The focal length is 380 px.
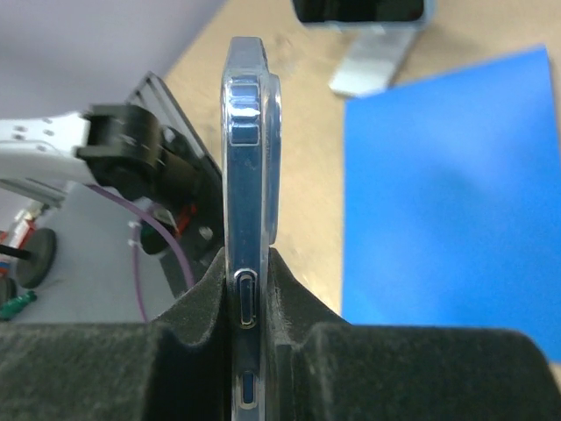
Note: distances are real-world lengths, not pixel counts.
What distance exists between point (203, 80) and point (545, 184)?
0.462 meters

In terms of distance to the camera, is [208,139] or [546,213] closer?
[546,213]

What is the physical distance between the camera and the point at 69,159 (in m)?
0.366

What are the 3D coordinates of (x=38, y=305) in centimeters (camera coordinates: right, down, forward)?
(-41.6, 16.3, 61.9)

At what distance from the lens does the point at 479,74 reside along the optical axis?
1.041ft

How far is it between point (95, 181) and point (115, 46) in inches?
12.56

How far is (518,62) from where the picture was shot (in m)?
0.303

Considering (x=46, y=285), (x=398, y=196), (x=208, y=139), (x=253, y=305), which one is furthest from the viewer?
(x=46, y=285)

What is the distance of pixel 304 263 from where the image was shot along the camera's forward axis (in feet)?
1.209

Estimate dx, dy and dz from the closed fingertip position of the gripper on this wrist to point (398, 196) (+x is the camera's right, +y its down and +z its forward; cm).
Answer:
(11.1, -3.0, 18.1)

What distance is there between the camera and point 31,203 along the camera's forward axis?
77.9 centimetres

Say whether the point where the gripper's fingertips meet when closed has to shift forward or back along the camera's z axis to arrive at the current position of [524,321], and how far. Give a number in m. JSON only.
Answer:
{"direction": "forward", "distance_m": 0.107}

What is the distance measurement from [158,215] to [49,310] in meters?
0.284

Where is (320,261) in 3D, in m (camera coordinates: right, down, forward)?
(0.036, 0.048, 0.359)

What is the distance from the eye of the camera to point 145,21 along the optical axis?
597 mm

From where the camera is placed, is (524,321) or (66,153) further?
(66,153)

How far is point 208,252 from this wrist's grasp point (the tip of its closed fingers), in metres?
0.295

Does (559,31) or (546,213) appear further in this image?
(559,31)

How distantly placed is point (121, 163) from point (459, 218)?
309mm

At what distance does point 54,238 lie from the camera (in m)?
0.656

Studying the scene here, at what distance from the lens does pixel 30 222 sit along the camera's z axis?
0.729 meters

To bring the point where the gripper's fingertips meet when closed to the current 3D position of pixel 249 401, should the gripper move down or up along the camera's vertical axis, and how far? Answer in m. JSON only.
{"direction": "down", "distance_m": 0.036}

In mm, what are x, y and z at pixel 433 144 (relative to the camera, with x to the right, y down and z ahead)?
(126, -55, 325)

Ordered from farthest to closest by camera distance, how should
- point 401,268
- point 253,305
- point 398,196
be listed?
point 398,196
point 401,268
point 253,305

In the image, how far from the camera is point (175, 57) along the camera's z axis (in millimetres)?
659

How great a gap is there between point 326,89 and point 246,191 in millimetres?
372

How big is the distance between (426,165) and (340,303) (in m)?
0.136
